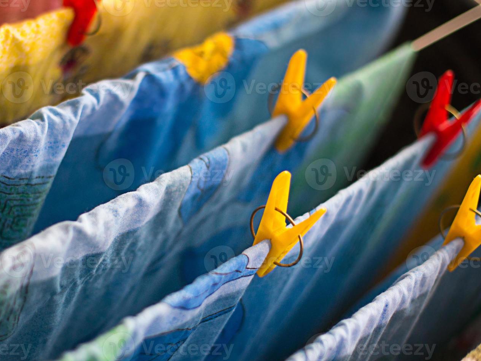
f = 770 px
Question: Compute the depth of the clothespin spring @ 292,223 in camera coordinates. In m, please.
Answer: 0.433 meters

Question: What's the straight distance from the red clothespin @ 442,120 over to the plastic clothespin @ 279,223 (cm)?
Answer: 18.6 centimeters

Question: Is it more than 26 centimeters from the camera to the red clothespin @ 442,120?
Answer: yes

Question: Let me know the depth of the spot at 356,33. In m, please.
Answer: 0.663 meters

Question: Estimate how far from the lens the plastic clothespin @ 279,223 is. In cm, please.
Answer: 43.9 centimeters

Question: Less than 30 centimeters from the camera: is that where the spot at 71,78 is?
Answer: no

